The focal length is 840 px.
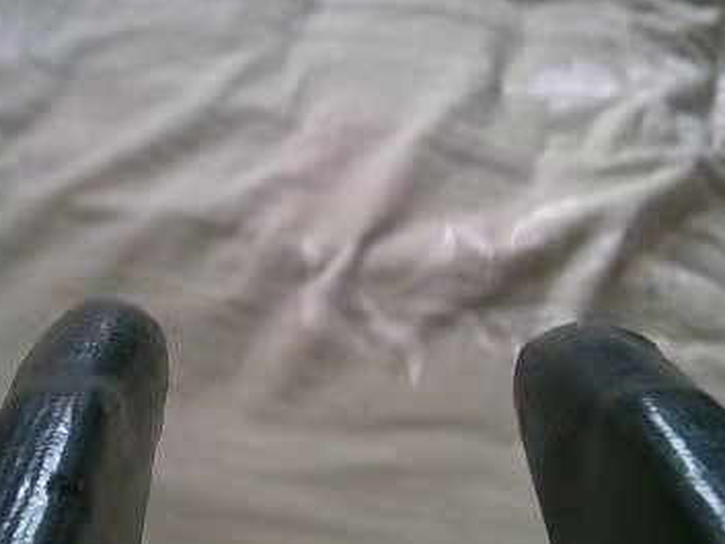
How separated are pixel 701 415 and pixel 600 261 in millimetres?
375

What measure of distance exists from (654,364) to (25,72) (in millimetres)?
468

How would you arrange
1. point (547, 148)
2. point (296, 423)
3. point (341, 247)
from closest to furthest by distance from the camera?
1. point (296, 423)
2. point (341, 247)
3. point (547, 148)

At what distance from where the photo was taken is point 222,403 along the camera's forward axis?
0.35 meters

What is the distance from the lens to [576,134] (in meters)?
0.52

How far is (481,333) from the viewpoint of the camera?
400mm

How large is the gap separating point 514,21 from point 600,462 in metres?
0.56

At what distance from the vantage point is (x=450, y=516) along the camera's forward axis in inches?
13.24

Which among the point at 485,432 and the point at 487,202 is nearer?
the point at 485,432

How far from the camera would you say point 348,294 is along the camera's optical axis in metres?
0.40

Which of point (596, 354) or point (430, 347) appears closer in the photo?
point (596, 354)

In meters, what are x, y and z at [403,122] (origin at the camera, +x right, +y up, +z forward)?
(0.023, 0.089, 0.500)

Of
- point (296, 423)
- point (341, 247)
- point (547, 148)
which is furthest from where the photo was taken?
point (547, 148)

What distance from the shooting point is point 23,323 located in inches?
14.13

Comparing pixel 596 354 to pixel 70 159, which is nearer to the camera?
pixel 596 354

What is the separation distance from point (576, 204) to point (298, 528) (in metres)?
0.25

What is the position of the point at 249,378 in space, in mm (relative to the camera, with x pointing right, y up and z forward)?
(-51, -48, 362)

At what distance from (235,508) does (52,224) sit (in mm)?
176

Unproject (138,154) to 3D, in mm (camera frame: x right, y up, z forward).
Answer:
(-122, 63, 442)

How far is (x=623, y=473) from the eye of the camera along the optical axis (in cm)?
7.5

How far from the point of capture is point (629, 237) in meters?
0.45

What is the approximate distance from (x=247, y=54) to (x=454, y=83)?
0.13m

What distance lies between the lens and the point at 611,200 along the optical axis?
0.47 metres
